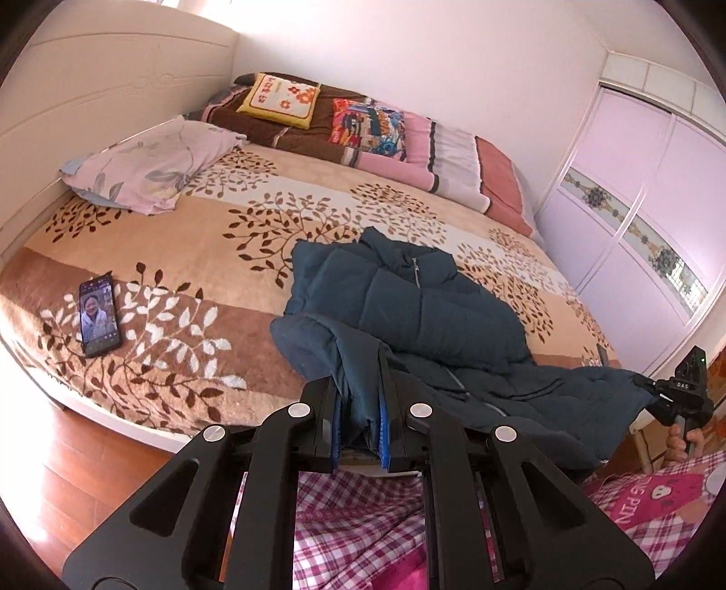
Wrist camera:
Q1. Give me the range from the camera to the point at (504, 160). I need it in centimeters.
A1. 162.4

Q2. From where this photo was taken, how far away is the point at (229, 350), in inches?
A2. 14.1

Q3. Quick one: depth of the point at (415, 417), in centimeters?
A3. 7.5

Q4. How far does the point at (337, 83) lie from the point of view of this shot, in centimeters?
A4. 136.1

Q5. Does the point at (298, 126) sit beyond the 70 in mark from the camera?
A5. no

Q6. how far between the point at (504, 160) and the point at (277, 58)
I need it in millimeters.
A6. 1670

